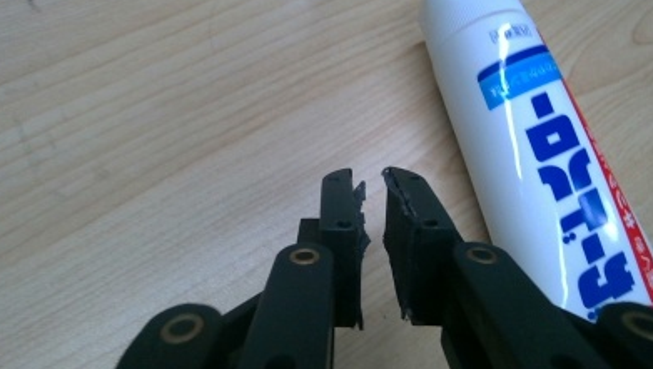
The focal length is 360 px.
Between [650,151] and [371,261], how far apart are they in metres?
0.132

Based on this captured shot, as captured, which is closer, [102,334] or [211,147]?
[102,334]

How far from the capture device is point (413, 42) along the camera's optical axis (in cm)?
16.9

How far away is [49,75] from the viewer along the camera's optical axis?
0.154 m

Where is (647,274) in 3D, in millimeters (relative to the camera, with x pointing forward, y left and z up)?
(108, -97, -27)

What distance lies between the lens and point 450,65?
0.134m

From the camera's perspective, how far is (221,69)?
0.159 meters

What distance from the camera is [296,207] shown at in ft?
0.450

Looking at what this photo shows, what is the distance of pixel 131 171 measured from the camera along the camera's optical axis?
0.460 ft

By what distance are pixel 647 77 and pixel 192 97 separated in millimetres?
209

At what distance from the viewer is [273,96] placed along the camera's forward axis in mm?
155

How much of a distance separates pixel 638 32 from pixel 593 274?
0.145 meters

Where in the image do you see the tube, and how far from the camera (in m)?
(548, 146), 0.117 m

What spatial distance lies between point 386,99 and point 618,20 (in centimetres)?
13.3

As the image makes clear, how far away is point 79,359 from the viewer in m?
0.116

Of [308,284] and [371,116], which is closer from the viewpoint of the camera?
[308,284]

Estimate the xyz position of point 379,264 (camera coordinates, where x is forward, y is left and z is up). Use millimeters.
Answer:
(131, -19, -29)

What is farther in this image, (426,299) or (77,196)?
(77,196)
